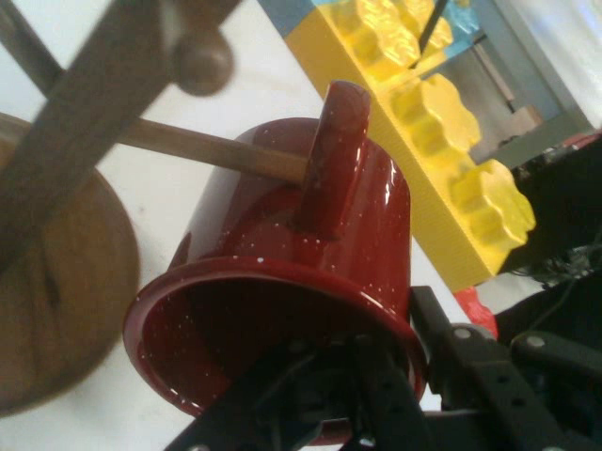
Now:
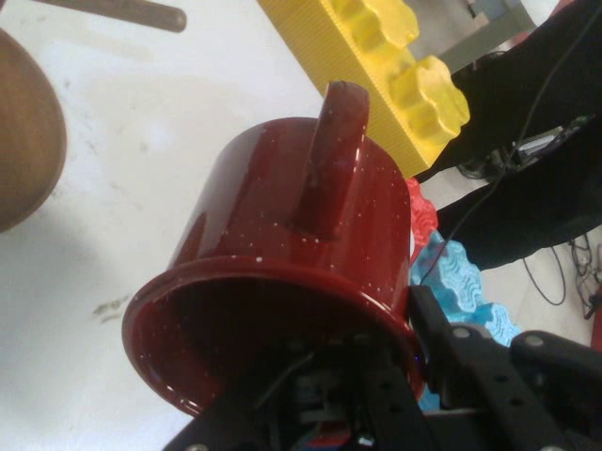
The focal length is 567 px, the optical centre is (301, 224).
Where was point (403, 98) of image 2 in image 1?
[466, 202]
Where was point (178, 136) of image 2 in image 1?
hidden
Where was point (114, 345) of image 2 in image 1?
out of view
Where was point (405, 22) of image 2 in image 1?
[467, 126]
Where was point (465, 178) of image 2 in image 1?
[514, 275]
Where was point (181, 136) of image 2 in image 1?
hidden
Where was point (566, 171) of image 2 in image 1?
out of view
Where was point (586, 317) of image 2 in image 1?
out of view
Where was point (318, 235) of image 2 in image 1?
moved
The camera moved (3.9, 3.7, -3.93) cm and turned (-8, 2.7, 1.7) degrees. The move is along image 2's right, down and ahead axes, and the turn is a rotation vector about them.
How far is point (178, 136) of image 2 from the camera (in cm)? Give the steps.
Same point in image 1: hidden, so can't triangulate
Estimated depth ~ 41.6 cm
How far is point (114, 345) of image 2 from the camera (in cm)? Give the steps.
Same point in image 1: out of view, so can't triangulate
Estimated depth ~ 33.5 cm
